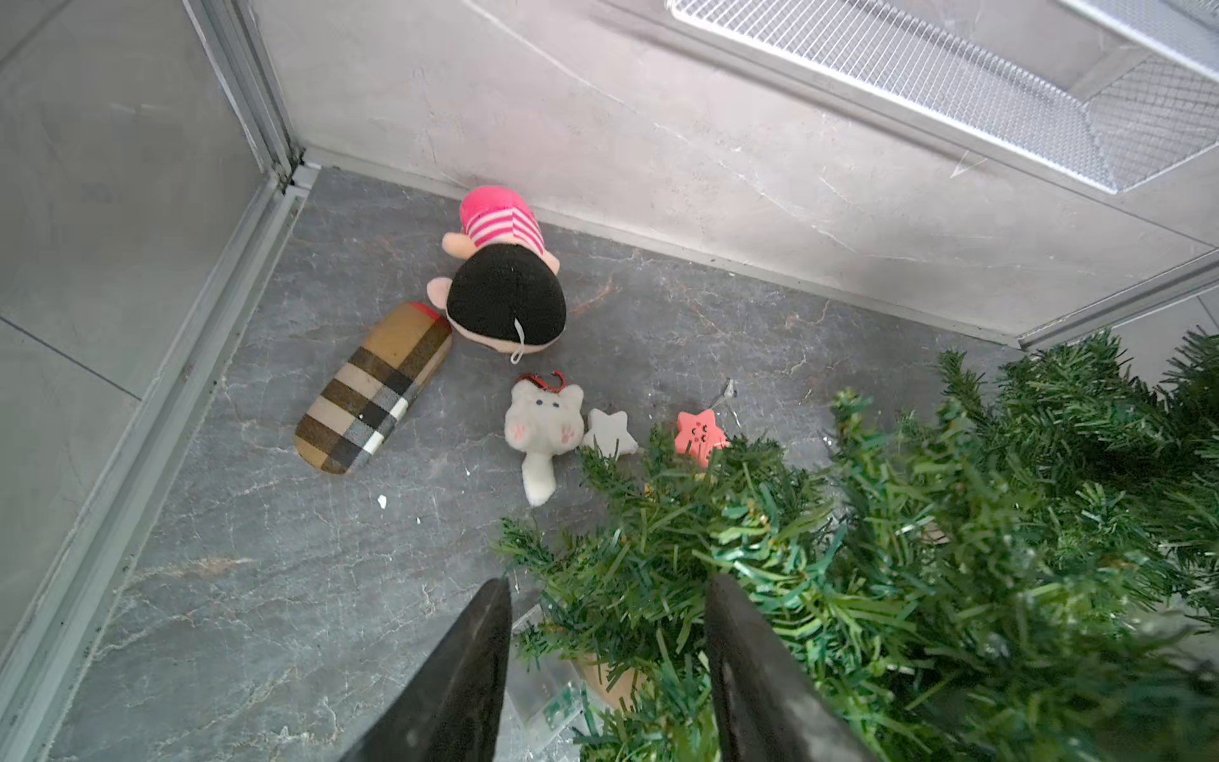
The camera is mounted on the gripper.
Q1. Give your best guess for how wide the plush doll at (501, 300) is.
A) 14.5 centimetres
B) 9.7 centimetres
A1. A

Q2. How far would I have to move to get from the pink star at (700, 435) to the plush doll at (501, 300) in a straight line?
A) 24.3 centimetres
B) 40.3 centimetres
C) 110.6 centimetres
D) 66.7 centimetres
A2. A

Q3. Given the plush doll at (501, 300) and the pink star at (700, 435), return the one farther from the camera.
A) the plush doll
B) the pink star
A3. B

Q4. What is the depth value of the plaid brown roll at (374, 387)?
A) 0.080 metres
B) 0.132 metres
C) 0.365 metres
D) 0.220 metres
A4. C

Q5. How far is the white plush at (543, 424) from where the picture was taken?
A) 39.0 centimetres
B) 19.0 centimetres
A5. A

